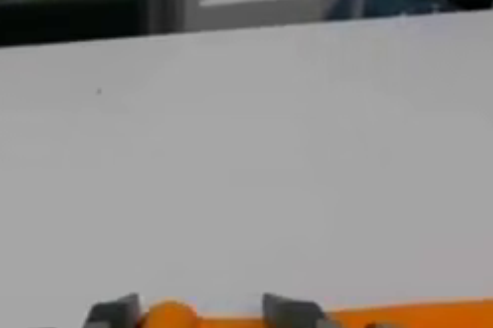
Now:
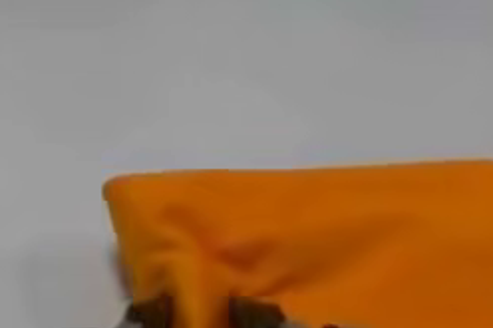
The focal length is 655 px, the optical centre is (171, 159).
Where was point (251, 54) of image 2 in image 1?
[168, 257]
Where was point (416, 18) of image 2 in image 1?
[454, 136]
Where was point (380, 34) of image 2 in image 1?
[396, 181]
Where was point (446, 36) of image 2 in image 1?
out of view
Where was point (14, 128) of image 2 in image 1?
out of view
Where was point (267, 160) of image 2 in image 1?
out of view
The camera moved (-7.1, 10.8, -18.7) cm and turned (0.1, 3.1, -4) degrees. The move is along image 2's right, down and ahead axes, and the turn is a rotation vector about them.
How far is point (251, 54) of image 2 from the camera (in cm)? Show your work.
In image 1: (168, 257)
Lens distortion: small
With the camera's turn undone = (168, 257) rotated by (-0.1, -3.1, 4) degrees = (126, 257)
Parallax in y = 257 - 54 = 203 px
Pixels from centre = 257 - 159 = 98 px
Depth = (focal length × move down - pixels from centre × move ahead) / parallax = (655 × 10.8 - 98 × (-18.7)) / 203 = (7074 - (-1832.6)) / 203 = 8906.6 / 203 = 43.9 cm
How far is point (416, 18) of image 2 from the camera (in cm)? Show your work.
In image 1: (454, 136)
Lens distortion: small
With the camera's turn undone = (454, 136) rotated by (-0.1, -3.1, 4) degrees = (414, 156)
Parallax in y = 156 - 18 = 138 px
Pixels from centre = 156 - 159 = -3 px
Depth = (focal length × move down - pixels from centre × move ahead) / parallax = (655 × 10.8 - (-3) × (-18.7)) / 138 = (7074 - 56.1) / 138 = 7017.9 / 138 = 50.9 cm
